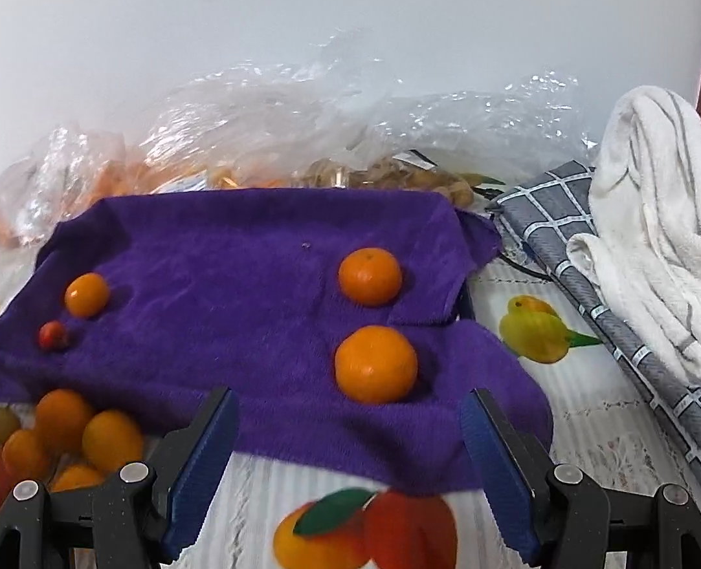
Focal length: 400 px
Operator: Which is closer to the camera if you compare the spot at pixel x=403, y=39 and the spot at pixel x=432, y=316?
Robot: the spot at pixel x=432, y=316
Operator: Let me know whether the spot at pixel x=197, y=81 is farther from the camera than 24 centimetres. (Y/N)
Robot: Y
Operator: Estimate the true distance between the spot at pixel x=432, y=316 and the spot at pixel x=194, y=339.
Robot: 15.1 centimetres
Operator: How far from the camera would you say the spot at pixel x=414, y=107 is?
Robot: 29.7 centimetres
